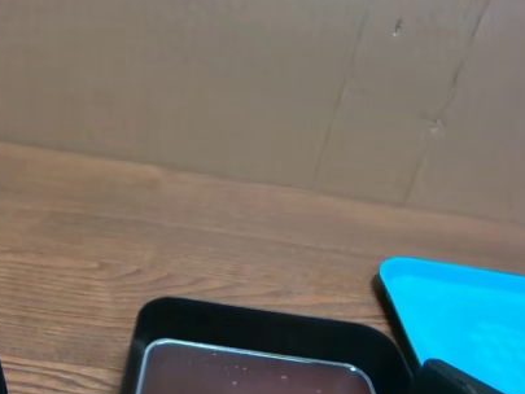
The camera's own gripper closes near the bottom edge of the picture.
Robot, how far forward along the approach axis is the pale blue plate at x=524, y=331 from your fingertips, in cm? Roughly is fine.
~25 cm

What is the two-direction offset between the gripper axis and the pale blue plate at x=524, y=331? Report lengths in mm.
right 306 mm, down 196 mm

